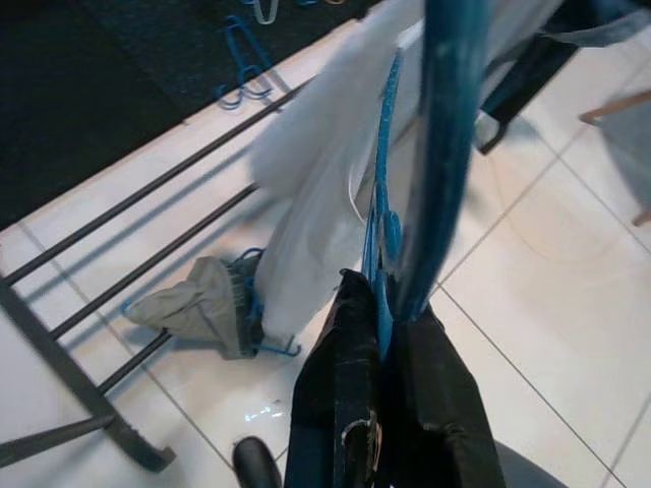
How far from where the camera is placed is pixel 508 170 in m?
1.143

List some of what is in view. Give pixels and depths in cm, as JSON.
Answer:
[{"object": "small grey cloth", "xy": [193, 304], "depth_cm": 67.9}]

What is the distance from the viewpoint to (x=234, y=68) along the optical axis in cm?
96.5

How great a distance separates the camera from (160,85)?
2.969 ft

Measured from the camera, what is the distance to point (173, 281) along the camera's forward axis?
81.1cm

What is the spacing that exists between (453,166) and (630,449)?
1257 millimetres

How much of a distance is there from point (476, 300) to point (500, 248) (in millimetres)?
175

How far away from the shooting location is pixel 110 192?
32.44 inches

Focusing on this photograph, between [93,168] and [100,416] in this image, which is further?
[93,168]

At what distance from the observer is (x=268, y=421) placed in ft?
2.567

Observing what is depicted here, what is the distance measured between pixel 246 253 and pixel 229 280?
14.6 centimetres

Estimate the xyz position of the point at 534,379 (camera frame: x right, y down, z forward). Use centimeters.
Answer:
(48.8, 32.9, 97.9)

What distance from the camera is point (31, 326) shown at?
61.3 centimetres

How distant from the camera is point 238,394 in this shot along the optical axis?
78.4 cm

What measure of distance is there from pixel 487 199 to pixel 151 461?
0.946 metres

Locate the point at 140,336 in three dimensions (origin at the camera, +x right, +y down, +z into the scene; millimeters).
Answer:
(-349, 175, 764)
